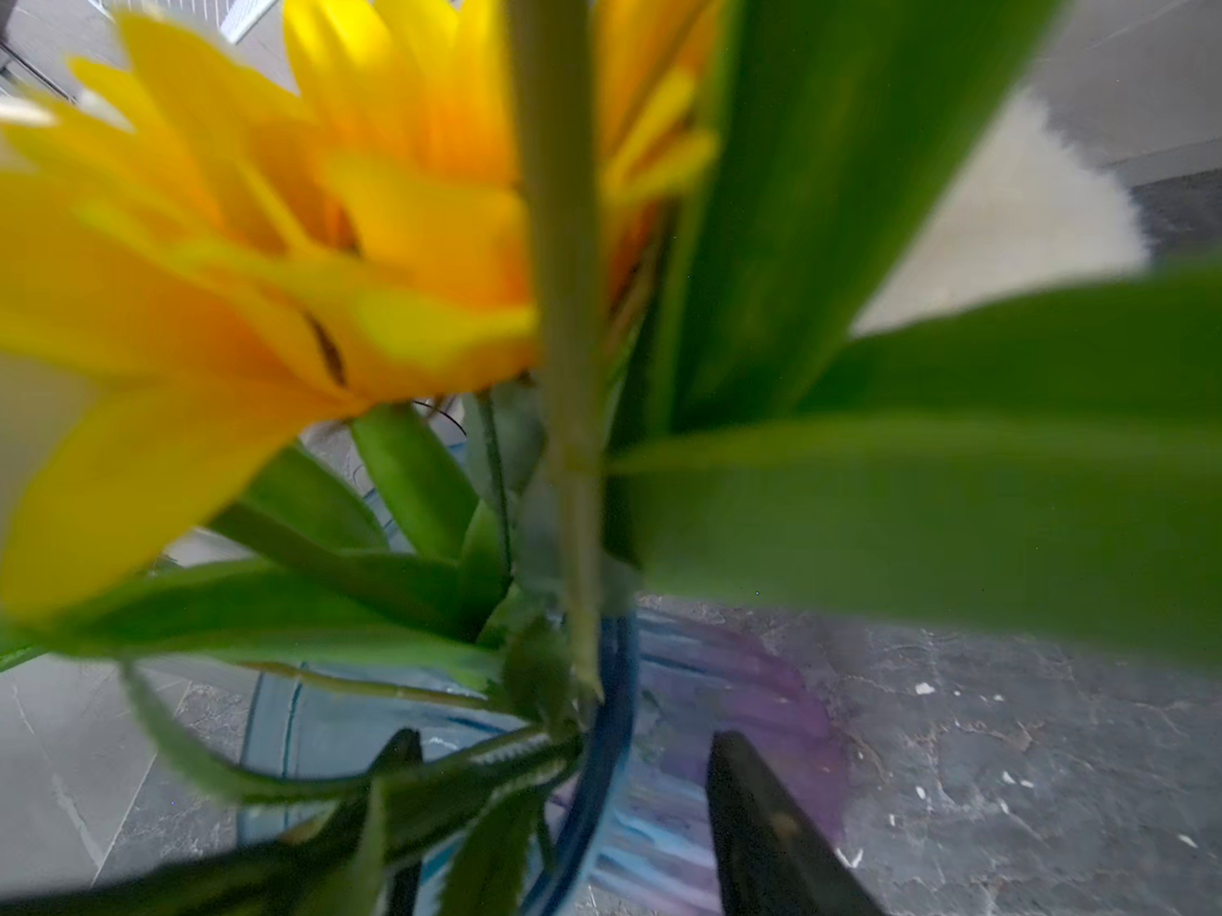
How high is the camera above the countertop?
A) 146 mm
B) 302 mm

B

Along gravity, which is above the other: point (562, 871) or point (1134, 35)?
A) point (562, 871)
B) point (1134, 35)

A

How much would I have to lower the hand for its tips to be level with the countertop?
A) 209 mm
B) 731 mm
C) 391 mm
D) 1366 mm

A

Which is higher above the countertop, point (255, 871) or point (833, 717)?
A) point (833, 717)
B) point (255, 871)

B

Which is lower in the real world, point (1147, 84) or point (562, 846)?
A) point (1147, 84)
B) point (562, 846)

A

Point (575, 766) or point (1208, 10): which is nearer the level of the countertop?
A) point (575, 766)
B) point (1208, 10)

B

